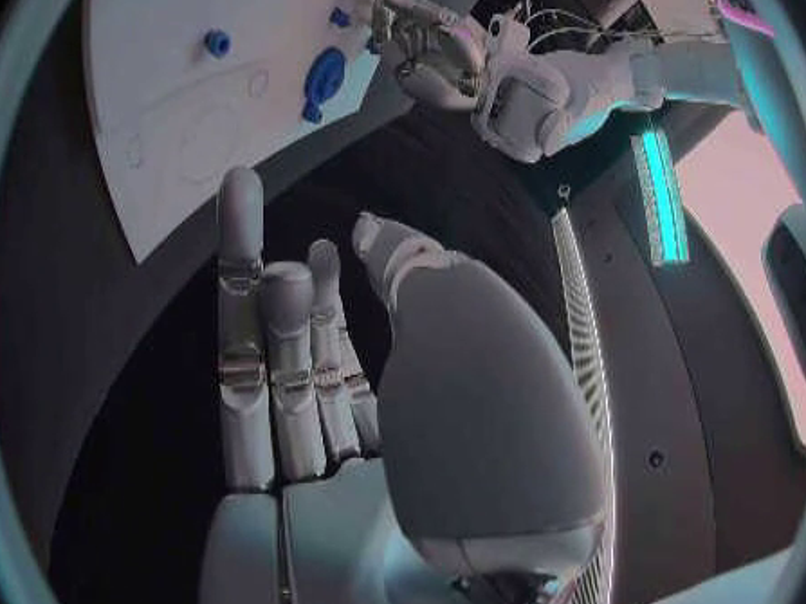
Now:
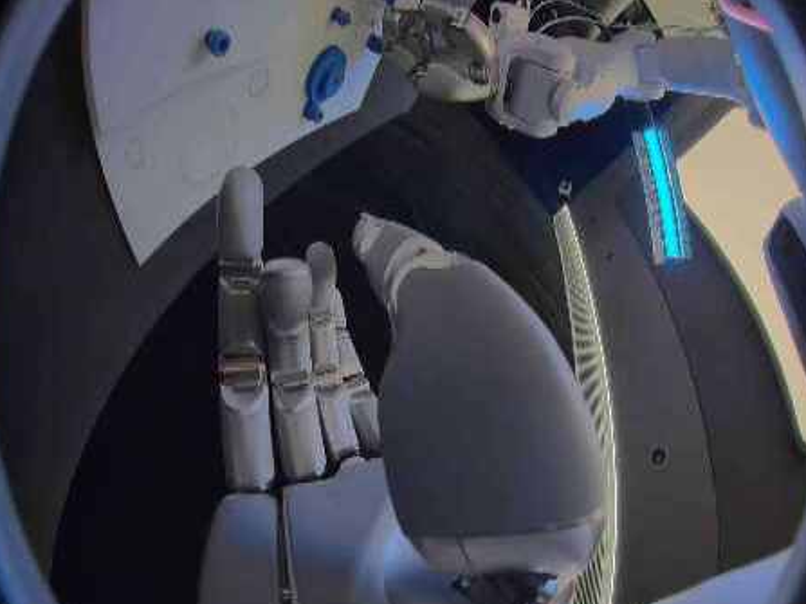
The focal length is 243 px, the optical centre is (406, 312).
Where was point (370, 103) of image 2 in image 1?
[369, 105]
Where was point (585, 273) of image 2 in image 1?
[583, 275]
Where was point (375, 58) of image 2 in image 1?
[375, 59]
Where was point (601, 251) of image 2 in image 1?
[599, 254]
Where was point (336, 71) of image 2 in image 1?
[335, 72]
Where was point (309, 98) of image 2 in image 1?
[308, 99]
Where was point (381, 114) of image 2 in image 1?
[380, 116]
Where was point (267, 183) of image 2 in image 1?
[267, 182]
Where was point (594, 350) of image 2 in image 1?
[592, 353]
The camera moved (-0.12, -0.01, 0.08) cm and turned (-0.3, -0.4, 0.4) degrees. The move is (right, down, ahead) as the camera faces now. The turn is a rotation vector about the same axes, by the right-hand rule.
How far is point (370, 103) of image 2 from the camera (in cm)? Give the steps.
In image 1: (369, 105)
Lens distortion: too large to triangulate
Depth by eye ~ 43.2 cm
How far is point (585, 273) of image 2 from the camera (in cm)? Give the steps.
In image 1: (583, 275)
Lens distortion: too large to triangulate
Depth by eye ~ 185.5 cm
